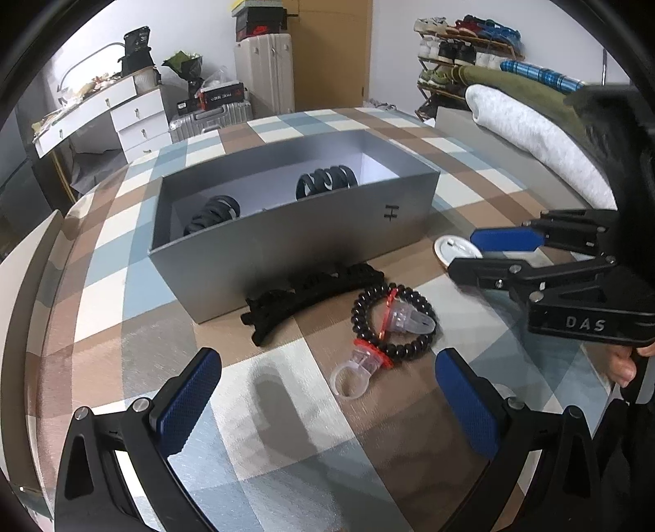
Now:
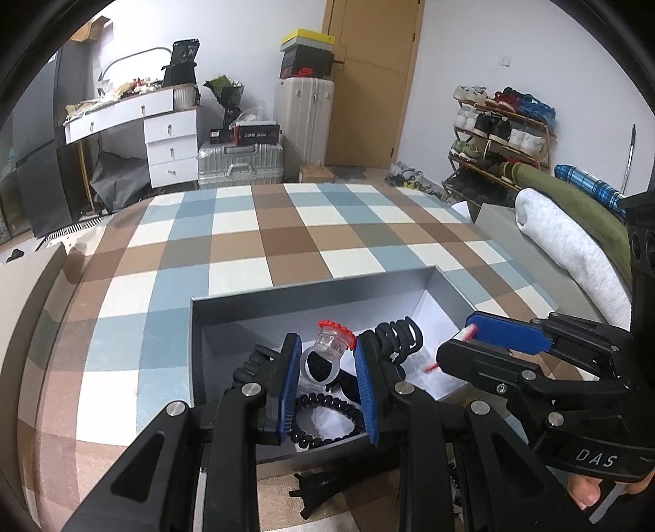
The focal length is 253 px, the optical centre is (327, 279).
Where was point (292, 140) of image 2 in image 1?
[259, 95]
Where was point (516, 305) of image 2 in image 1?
[476, 179]
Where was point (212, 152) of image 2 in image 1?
[182, 122]
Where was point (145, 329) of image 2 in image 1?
[134, 238]
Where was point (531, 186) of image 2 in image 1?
[478, 83]
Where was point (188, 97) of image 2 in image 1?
[149, 79]
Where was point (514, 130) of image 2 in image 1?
[479, 53]
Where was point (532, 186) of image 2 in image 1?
[479, 82]
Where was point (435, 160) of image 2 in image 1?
[406, 92]
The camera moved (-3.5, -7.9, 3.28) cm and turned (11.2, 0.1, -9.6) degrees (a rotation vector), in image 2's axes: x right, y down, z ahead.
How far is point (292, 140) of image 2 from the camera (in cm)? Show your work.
Same point in image 1: (259, 95)
Lens distortion: too large to triangulate
Estimated depth: about 137.3 cm
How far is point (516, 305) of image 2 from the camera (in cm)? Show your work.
Same point in image 1: (476, 179)
Lens distortion: too large to triangulate
Estimated depth: about 27.1 cm
